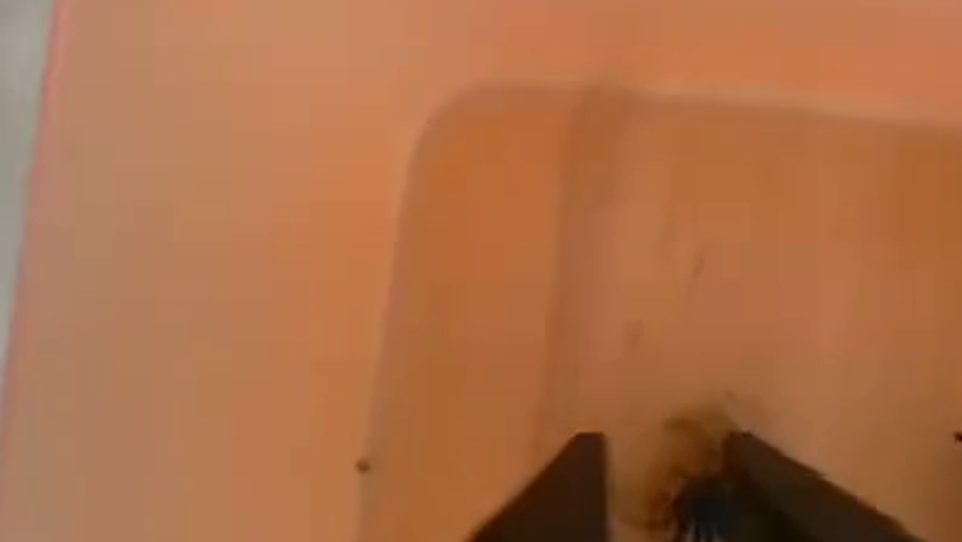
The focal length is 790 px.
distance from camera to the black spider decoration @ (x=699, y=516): 0.13 meters
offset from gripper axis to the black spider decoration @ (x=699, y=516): right 0.01 meters; down 0.02 meters
